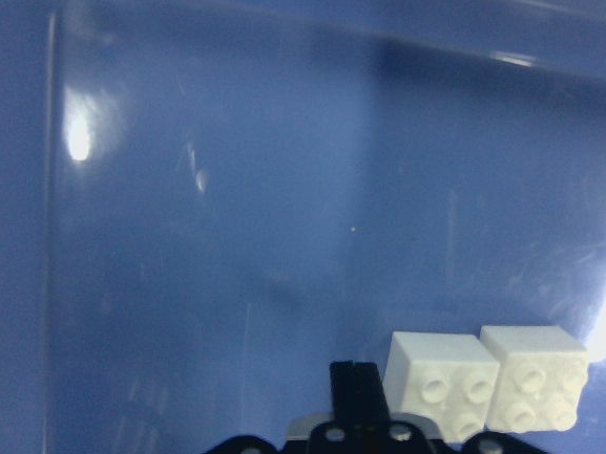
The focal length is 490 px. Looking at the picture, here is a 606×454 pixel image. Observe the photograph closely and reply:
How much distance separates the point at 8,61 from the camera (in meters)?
0.12

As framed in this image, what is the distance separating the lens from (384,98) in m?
0.15

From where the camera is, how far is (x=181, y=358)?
0.552ft

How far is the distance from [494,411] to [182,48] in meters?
0.16

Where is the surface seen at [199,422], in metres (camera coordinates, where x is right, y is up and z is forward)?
(-0.037, -0.070, 0.177)

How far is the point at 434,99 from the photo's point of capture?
15.4 cm

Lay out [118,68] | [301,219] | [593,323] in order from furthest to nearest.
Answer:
[593,323], [301,219], [118,68]

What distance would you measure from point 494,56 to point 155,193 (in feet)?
0.37

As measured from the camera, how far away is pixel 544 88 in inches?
6.24

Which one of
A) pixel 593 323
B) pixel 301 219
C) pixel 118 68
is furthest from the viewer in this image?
pixel 593 323

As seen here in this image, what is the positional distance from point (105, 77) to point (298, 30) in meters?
0.06

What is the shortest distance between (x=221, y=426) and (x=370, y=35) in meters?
0.14

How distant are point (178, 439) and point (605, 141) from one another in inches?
7.30

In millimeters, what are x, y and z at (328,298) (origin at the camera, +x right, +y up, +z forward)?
(9, -25, 170)

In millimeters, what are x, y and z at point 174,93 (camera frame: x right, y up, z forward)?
(-38, 39, 143)

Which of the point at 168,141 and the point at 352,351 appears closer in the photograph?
the point at 168,141

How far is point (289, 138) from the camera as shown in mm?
152

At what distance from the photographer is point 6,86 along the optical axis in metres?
0.12

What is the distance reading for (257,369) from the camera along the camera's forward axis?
6.86 inches

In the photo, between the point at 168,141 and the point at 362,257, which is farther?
the point at 362,257

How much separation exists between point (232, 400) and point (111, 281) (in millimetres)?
60

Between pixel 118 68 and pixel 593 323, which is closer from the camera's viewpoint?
pixel 118 68

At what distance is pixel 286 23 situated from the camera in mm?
141
